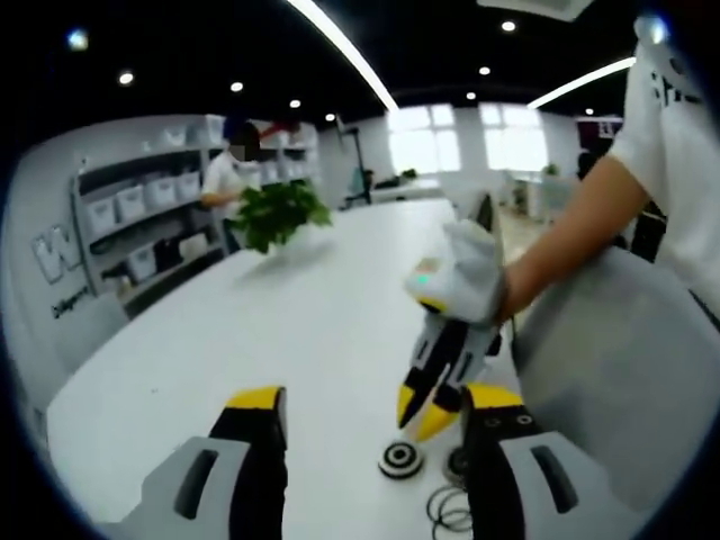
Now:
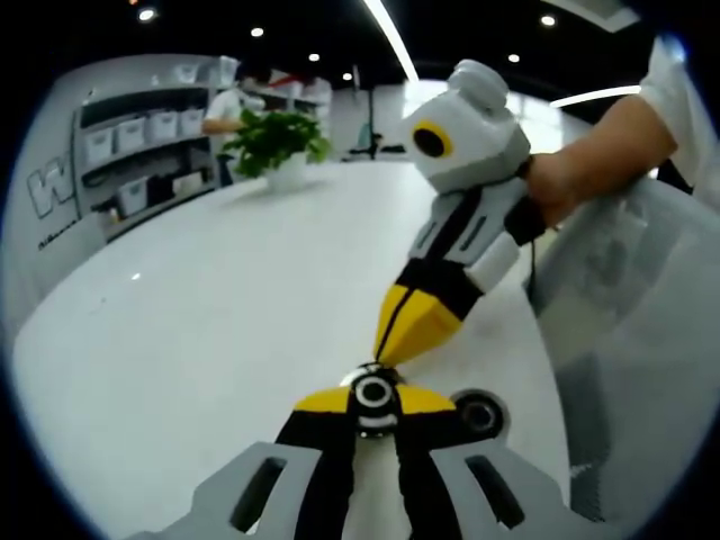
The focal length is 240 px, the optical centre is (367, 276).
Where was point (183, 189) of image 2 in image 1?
[190, 252]
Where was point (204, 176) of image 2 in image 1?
[208, 236]
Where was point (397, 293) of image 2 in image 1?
[406, 393]
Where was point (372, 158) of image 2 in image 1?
[368, 201]
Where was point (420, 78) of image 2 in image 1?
[400, 107]
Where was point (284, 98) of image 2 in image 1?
[273, 149]
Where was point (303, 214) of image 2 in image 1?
[319, 294]
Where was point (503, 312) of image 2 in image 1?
[491, 377]
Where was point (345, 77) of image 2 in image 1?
[328, 118]
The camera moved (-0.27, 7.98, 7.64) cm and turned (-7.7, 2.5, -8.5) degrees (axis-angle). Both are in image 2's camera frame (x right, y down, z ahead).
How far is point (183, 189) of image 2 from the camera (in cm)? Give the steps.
In image 1: (190, 252)
Lens distortion: too large to triangulate
Estimated depth ≈ 169.7 cm
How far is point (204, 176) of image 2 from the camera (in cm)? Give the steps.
In image 1: (208, 236)
Lens distortion: too large to triangulate
Estimated depth ≈ 213.1 cm
